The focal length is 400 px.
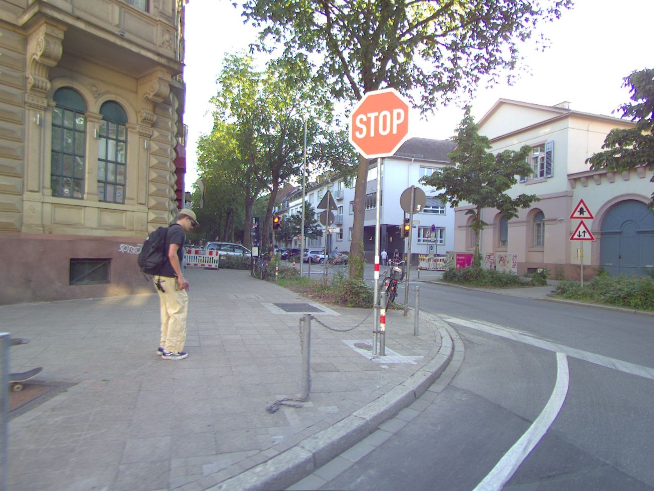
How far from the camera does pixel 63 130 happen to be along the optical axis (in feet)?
26.7

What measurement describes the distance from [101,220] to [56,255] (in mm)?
1200

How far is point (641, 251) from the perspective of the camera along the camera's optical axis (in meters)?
19.1

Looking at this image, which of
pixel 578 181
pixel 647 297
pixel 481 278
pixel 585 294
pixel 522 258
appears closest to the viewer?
pixel 647 297

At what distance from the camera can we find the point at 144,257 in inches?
169

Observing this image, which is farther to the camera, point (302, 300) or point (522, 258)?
point (522, 258)

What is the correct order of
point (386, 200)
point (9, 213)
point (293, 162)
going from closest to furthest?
point (9, 213) < point (293, 162) < point (386, 200)

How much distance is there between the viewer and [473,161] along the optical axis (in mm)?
19519

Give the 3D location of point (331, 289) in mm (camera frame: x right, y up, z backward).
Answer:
(100, -1125, -10583)

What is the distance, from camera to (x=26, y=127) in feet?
24.7

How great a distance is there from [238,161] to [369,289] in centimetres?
2047

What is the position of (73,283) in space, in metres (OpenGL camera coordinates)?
(-5.31, -0.76, -8.21)

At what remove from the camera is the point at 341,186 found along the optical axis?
2025 inches

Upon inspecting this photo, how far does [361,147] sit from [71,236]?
253 inches

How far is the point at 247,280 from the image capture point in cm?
1346

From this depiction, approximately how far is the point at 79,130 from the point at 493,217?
81.4 ft

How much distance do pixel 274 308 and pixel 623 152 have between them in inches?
454

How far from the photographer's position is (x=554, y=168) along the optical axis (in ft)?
74.4

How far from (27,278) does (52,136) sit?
281cm

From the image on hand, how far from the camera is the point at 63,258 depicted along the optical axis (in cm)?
804

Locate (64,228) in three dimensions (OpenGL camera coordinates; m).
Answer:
(-5.44, 0.34, -8.11)

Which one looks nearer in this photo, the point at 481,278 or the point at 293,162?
the point at 481,278
